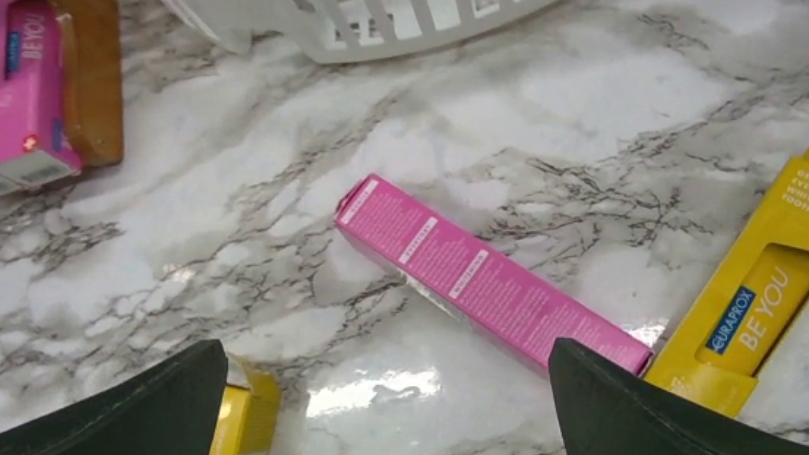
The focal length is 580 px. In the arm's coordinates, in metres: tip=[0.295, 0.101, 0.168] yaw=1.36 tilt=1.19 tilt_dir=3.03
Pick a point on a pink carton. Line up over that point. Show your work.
Pink carton: at (473, 281)
Where the gripper would land: (473, 404)
Gap right in the image ~ 0.009 m
Gap up in the image ~ 0.052 m
Image right, in the arm's axes = (cos(yaw), sin(yaw)) = (cos(1.36), sin(1.36)) = (0.209, 0.978)
Image up, in the arm's axes = (-sin(yaw), cos(yaw)) = (-0.978, 0.209)
Move = gap right * image right + gap up * image up = 0.009 * (0.209, 0.978) + 0.052 * (-0.978, 0.209) = (-0.049, 0.020) m
Goal = tip + move = (0.295, 0.101) + (-0.049, 0.020) = (0.246, 0.121) m
Length of the move = sqrt((-0.049)**2 + 0.020**2) = 0.053 m
Lined up to begin with (within 0.02 m)? 0.053 >= 0.02, so no
